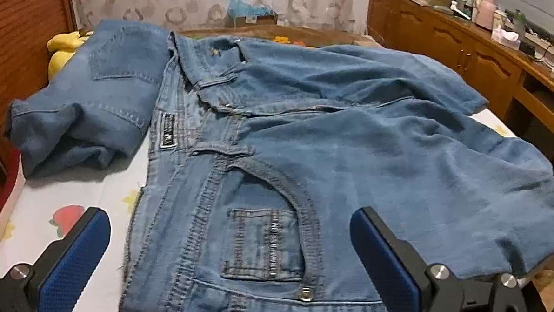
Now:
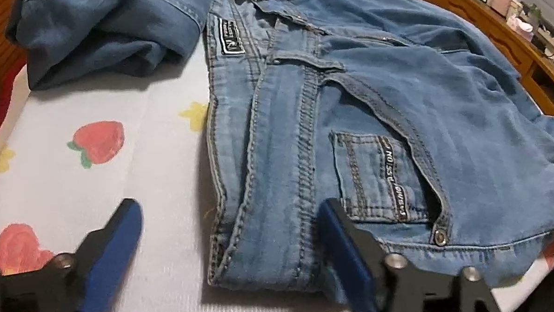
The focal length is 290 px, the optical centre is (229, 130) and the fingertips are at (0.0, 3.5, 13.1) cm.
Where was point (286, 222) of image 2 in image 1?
[166, 275]
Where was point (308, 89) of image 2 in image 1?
[213, 176]
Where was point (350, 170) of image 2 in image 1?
[235, 240]
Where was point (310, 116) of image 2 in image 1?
[211, 198]
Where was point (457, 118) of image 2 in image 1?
[378, 175]
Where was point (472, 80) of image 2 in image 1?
[400, 132]
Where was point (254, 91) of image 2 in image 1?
[170, 181]
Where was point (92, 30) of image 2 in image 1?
[62, 138]
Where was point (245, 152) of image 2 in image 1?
[147, 229]
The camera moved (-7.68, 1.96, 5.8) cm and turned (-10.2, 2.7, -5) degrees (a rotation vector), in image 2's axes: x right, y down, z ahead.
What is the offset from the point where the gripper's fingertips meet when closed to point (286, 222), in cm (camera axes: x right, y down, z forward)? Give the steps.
Match in image 1: (166, 275)
Lens distortion: too large to triangulate
Depth ≈ 11.2 cm
Right of the camera ≈ 2.3 cm
Down from the camera ≈ 3.8 cm
From the fingertips = (right, down, depth) - fingertips = (2.3, 3.8, 11.2) - (0.0, 3.5, 13.1) = (2.3, 0.3, -1.9) cm
Would the fingertips close on that exact spot? maybe
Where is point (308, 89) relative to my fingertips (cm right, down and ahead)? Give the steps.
Match in image 1: (213, 176)
Lens distortion: small
Corrected for the turn = (213, 176) rotated by (10.2, -2.7, 5) degrees = (198, 122)
Parallax in x = 198 - 308 = -110 px
Pixels from centre = 198 - 229 = -31 px
Depth = (focal length · move right - pixels from centre · move ahead) / parallax = (290 · (-7.68) - (-31) · 5.8) / (-110) = (-2227.2 - (-179.8)) / (-110) = -2047.4 / (-110) = 18.6 cm
Right of the camera ≈ 5.2 cm
Down from the camera ≈ -2.7 cm
From the fingertips = (right, down, depth) - fingertips = (5.2, -2.7, 18.6) - (0.0, 3.5, 13.1) = (5.2, -6.2, 5.5) cm
Would the fingertips close on that exact spot? no
